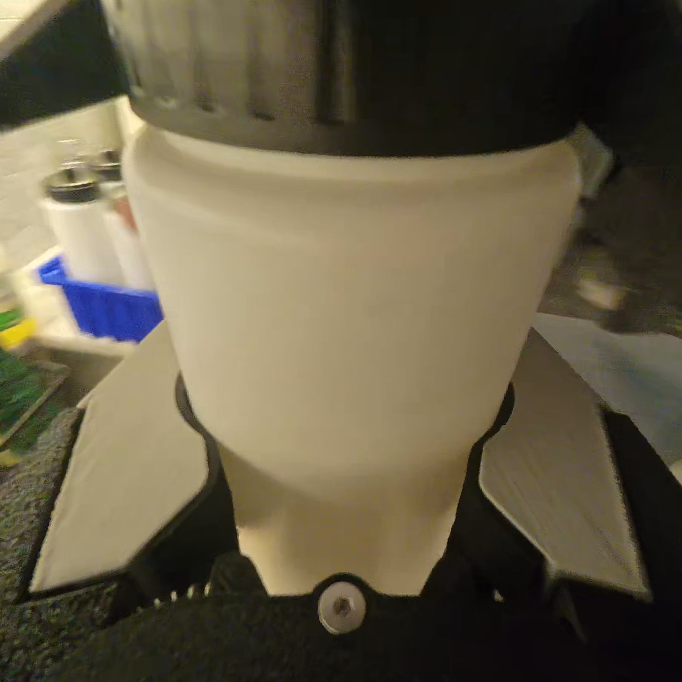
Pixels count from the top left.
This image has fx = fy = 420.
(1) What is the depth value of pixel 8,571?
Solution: About 0.060 m.
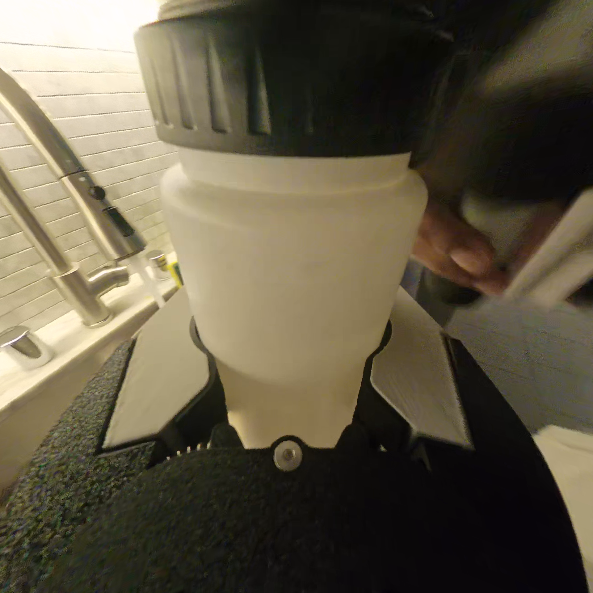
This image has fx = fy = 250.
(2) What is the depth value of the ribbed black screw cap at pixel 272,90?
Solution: About 0.037 m.
